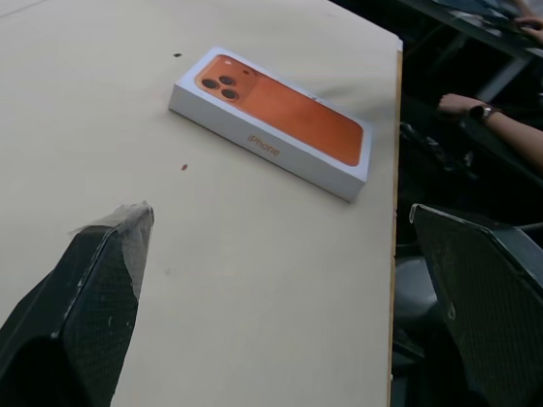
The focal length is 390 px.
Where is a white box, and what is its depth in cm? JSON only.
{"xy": [263, 110], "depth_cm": 32.3}
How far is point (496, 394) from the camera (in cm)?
6.8
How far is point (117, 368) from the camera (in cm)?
7.6
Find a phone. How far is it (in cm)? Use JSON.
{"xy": [226, 79], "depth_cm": 33.2}
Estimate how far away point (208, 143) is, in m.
0.302
